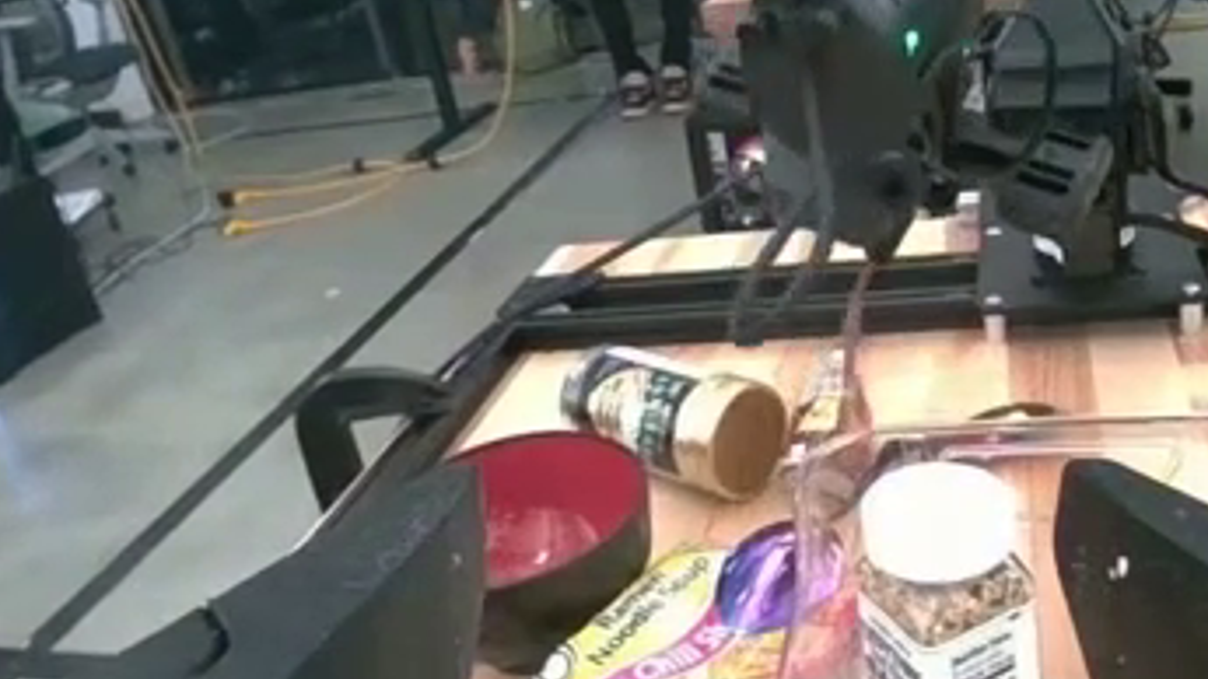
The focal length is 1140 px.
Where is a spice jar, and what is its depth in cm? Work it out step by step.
Position in the image: (954, 635)
Edge pixels: (862, 647), (1036, 628)
Span in pixels = sqrt((1036 - 862)^2 + (647 - 628)^2) = 175 px
True span ≈ 5.4 cm
Distance = focal length * true span / span in pixels = 1140 * 5.4 / 175 = 35.2 cm
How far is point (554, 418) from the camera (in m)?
0.672
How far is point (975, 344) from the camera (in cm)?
66.4
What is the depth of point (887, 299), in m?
0.713
